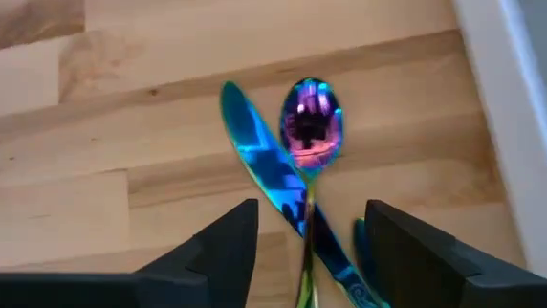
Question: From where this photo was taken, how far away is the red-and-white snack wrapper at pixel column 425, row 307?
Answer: I can't tell, because I don't see any red-and-white snack wrapper.

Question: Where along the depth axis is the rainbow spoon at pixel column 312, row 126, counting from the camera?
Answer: It's about 0.146 m away.

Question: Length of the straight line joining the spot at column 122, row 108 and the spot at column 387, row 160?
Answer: Straight line: 0.144 m.

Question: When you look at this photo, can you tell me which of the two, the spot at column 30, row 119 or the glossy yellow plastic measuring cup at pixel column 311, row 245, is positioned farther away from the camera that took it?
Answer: I don't see the glossy yellow plastic measuring cup anywhere in the frame.

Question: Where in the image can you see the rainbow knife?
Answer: column 257, row 155

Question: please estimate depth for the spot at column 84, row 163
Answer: It's about 0.172 m away.

